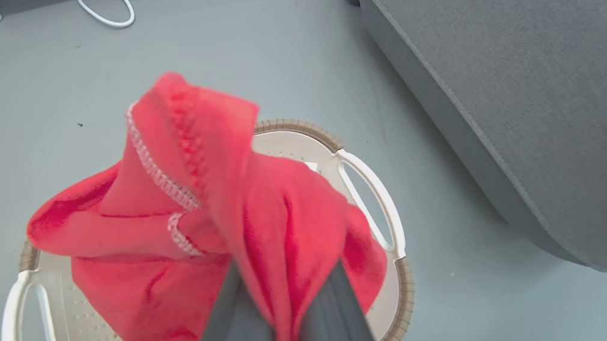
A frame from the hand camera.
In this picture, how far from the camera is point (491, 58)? Its depth is about 32.8 centimeters.
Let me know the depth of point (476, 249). Somewhere near 45.2 centimeters.
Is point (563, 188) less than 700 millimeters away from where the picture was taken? yes
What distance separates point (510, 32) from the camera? 30.1 centimeters from the camera.
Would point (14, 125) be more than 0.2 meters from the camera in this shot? yes
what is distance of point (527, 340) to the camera Roughly 41.2 centimeters.
